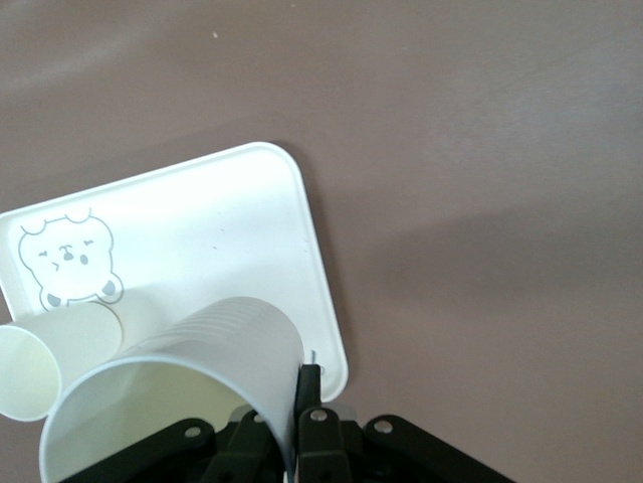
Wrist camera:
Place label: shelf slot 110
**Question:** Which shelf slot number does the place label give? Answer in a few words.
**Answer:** Slot 110

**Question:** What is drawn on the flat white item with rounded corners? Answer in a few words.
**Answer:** A cartoon animal, like a bear

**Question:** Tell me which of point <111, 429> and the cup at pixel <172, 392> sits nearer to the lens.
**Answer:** The closer one is point <111, 429>.

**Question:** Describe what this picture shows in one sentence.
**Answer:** A black gripper is at a white cup, with a smaller white cup beside it and a white tray with a cartoon animal drawing on a brown surface.

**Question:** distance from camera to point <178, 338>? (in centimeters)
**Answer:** It's roughly 12.2cm from the lens.

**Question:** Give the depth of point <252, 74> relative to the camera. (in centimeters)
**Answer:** 30.1cm or so.

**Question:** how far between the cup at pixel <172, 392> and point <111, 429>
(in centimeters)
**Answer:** Best guess: 2.9cm.

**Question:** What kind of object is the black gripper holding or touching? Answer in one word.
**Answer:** Cup

